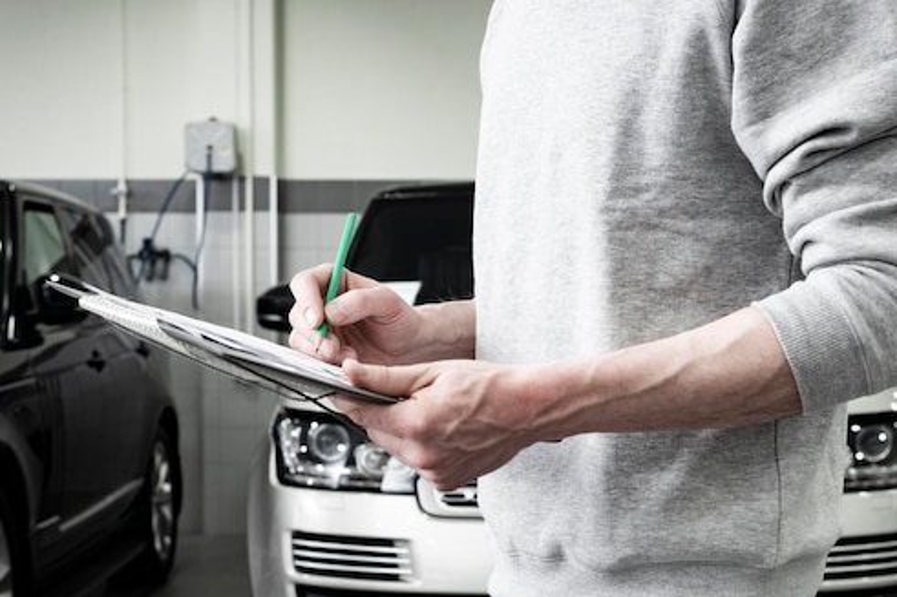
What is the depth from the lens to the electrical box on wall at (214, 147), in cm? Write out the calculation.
Opposite edges: (212, 117), (211, 177)
Real size across the line of sight ~ 32.1 cm
Apparent size = sqrt((212 - 211)**2 + (177 - 117)**2) = 60 px
Focal length ~ 1450 px
Depth = focal length * real size / apparent size = 1450 * 32.1 / 60 = 775.8 cm
